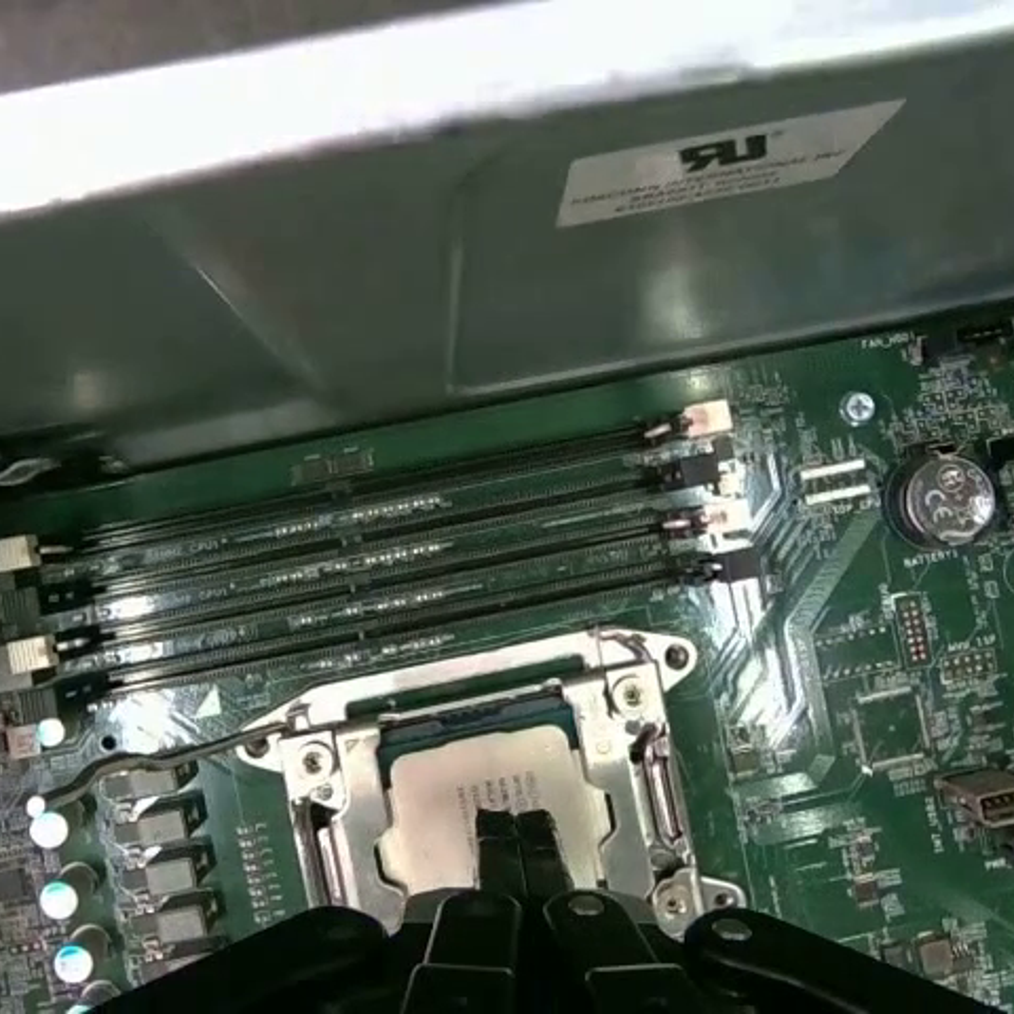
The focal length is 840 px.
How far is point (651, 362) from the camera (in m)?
0.183
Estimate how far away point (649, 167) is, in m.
0.078
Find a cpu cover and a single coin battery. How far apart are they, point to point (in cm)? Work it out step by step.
Cpu cover: pixel (634, 784), depth ~ 17.9 cm
Single coin battery: pixel (943, 501), depth ~ 18.4 cm
Offset across the image ~ 9.2 cm
Depth offset = 18.4 - 17.9 = 0.5 cm
Distance = sqrt(offset across the image**2 + depth offset**2) = sqrt(9.2**2 + 0.5**2) = 9.2 cm
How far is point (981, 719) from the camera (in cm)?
18.8
